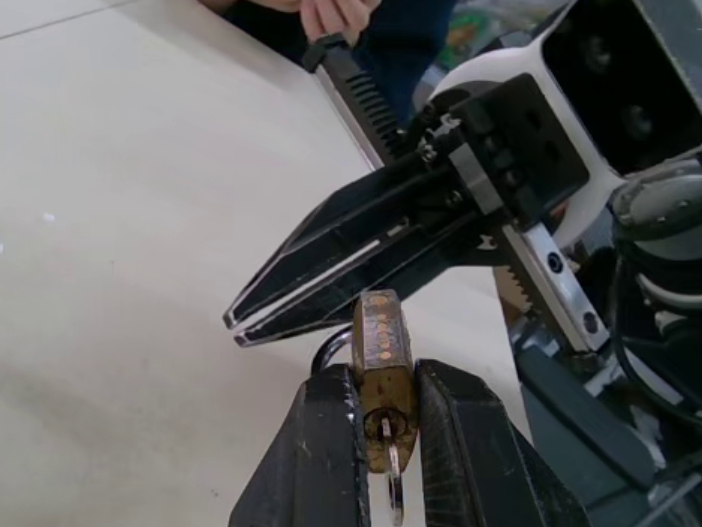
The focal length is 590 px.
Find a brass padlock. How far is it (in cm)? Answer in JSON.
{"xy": [382, 366], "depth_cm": 9.7}
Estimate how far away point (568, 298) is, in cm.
15.0
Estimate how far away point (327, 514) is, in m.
0.062
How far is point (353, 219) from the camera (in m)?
0.134
